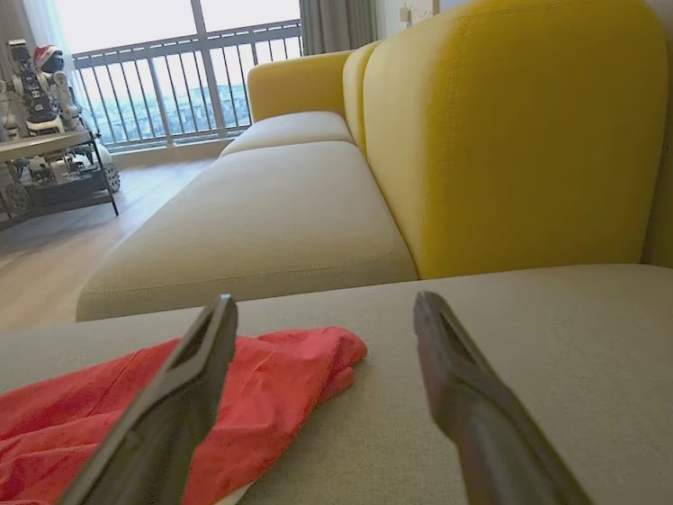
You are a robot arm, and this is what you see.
The distance between the lens and the spot at pixel (309,441) is 30 cm.
The camera's distance to the spot at pixel (321,247) comes out to 71 cm.
The distance from the camera to the yellow backrest at (515,125) is 53 cm.
The spot at pixel (352,157) is more remote from the camera than the spot at pixel (612,135) by 72 cm.
The camera sees the spot at pixel (9,346) at a depth of 47 cm.
